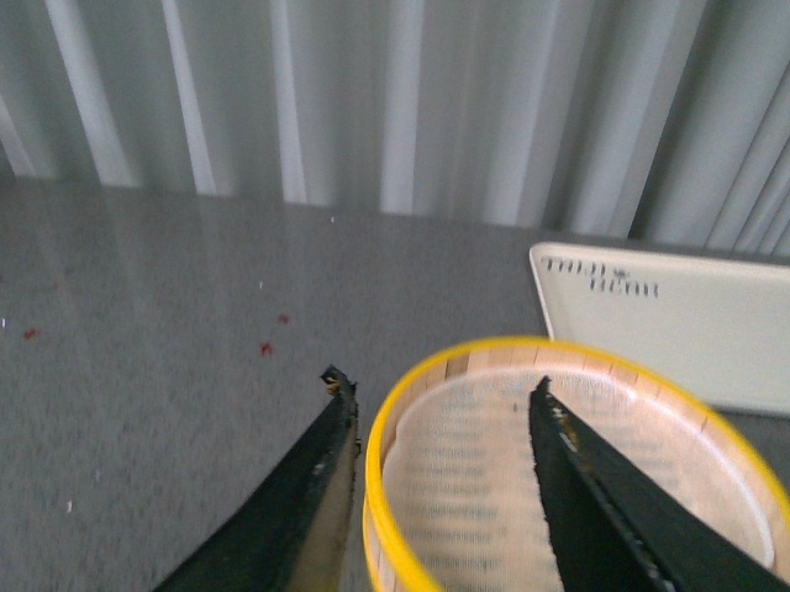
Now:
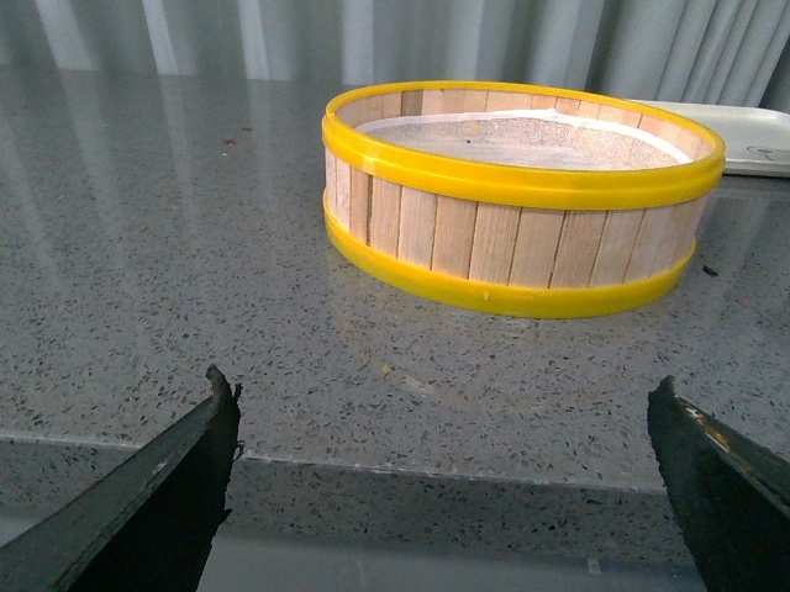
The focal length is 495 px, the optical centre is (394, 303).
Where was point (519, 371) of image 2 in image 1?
out of view
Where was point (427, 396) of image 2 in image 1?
out of view
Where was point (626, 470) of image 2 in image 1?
out of view
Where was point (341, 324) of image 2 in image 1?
out of view
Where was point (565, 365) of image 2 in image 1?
out of view
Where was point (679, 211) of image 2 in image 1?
out of view
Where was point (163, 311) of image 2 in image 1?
out of view
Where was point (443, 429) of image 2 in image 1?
out of view
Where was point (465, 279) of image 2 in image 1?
out of view
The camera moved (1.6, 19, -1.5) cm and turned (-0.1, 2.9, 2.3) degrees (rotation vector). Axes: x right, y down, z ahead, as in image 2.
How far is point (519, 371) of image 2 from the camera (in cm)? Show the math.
In image 1: out of view, so can't triangulate
Depth by eye ≈ 19.4 cm
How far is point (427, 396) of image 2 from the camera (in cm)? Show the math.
In image 1: out of view, so can't triangulate
Depth by eye ≈ 18.0 cm
